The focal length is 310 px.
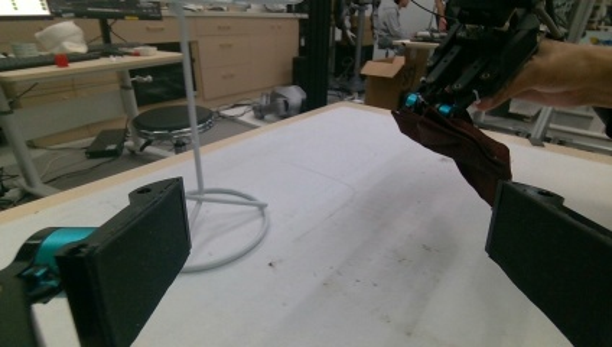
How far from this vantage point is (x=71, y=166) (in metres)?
1.844

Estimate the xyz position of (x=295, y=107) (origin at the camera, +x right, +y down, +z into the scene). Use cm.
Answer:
(-8.6, -51.2, 244.4)

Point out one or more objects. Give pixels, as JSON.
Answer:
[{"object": "bow tie", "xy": [462, 148]}]

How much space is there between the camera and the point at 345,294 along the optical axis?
0.246 meters

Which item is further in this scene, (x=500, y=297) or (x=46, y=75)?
(x=46, y=75)

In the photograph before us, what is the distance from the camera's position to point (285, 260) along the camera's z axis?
0.277 meters

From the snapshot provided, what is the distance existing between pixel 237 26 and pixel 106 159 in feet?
5.468

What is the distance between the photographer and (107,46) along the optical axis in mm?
1598

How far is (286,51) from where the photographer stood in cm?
337.8

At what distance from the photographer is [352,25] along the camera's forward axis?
3523 millimetres

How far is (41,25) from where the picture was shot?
1603mm

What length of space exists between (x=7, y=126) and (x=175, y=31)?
1.432m

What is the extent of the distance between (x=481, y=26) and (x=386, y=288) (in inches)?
9.66

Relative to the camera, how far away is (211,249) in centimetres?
28.8

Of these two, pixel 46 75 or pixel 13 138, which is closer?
pixel 46 75

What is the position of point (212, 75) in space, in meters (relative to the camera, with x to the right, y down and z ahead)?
(-0.840, -0.877, 2.814)

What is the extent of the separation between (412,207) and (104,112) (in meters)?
1.878

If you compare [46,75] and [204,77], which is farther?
[204,77]
